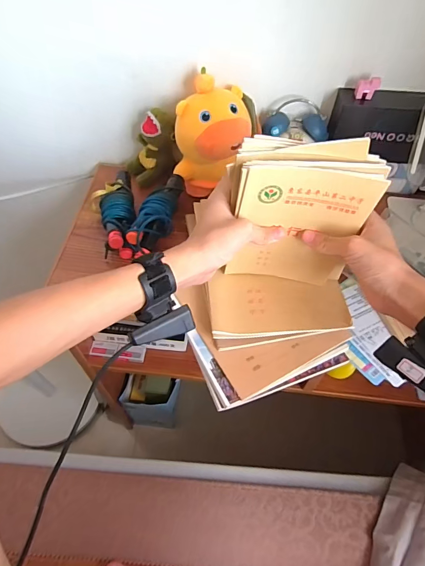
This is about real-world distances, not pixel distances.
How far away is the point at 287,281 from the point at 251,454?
0.94 meters

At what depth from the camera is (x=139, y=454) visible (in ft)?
3.78

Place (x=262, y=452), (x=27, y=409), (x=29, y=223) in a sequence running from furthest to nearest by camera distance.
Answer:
(x=262, y=452) > (x=27, y=409) > (x=29, y=223)

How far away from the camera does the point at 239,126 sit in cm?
56.0

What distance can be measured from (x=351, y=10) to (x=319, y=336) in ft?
2.68

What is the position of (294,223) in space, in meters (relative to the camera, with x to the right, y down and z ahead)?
(0.097, -0.070, 0.431)

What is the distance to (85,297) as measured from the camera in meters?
0.32

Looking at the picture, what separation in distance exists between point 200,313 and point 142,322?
0.457ft

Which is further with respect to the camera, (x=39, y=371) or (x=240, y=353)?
(x=39, y=371)

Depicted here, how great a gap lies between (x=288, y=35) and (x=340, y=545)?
43.03 inches

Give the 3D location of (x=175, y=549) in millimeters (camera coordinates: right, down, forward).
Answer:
(-62, 442, 569)

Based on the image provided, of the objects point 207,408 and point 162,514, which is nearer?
point 162,514

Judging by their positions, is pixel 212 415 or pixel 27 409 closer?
pixel 27 409

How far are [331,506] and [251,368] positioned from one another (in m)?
0.35

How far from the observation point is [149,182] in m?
0.69

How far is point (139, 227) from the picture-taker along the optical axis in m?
0.54

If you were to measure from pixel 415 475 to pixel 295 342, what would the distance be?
434 mm

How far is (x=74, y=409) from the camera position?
3.764 ft

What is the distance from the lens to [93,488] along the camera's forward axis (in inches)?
23.76

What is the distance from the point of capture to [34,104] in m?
0.80

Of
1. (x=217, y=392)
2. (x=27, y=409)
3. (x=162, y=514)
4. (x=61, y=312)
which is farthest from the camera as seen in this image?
(x=27, y=409)

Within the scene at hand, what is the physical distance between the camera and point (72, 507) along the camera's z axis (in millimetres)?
584

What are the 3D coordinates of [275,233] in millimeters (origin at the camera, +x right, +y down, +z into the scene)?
(74, -57, 427)
